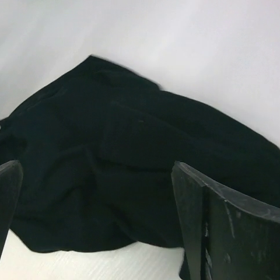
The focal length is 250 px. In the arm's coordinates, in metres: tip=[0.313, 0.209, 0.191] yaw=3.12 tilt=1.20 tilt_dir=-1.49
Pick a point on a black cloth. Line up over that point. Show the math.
Black cloth: at (132, 163)
Spot straight below the gripper: (128, 189)
Error right in the image: about 0.006 m
Error up in the image: about 0.024 m
Image right, in the arm's axes = (cos(yaw), sin(yaw)) = (cos(3.12), sin(3.12)) = (-1.000, 0.022)
Image up, in the arm's axes = (-sin(yaw), cos(yaw)) = (-0.022, -1.000)
Move = error right * image right + error up * image up = 0.006 * (-1.000, 0.022) + 0.024 * (-0.022, -1.000) = (-0.007, -0.024) m
Goal = tip + move = (0.313, 0.209) + (-0.007, -0.024) = (0.306, 0.185) m
Length of the move = sqrt((-0.007)^2 + (-0.024)^2) = 0.025 m
Already lined up (within 0.02 m)? 0.025 >= 0.02, so no
